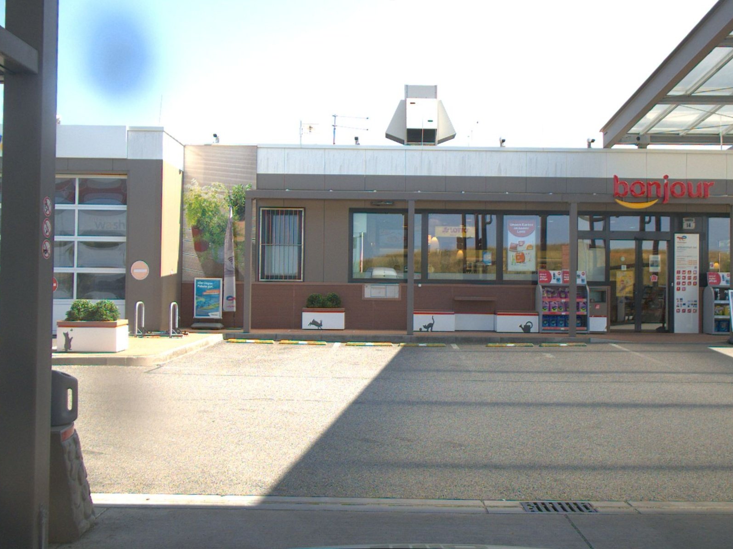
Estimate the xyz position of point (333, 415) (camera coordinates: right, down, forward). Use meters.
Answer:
(-0.36, 1.47, 8.12)

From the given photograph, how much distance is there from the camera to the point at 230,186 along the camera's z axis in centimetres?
1833

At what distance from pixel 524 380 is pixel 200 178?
1059 cm

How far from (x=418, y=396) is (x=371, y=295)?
8.92 meters

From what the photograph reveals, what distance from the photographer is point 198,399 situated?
9014 mm

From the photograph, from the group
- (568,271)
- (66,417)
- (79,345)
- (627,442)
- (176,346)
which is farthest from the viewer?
(568,271)

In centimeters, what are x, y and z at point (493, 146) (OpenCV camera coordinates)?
(314, -304, 1827)

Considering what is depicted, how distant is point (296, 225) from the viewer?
69.0 feet

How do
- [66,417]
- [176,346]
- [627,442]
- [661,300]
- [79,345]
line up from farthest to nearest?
1. [661,300]
2. [176,346]
3. [79,345]
4. [627,442]
5. [66,417]

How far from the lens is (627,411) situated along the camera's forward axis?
8451 millimetres

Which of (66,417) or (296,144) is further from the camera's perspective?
(296,144)

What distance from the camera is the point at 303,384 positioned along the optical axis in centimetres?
1018

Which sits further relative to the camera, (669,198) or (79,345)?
(669,198)

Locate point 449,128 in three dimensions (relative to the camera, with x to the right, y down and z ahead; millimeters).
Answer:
(2350, -3936, 20839)

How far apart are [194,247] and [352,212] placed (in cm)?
398

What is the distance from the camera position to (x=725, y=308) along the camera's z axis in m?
17.7

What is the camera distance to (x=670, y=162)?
18.2 m

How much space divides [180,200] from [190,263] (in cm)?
148

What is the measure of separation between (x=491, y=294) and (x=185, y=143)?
27.4 ft

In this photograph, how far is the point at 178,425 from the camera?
7476 millimetres

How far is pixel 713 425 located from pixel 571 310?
9277 mm

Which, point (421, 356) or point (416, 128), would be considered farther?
point (416, 128)

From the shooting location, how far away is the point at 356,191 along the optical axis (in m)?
16.7
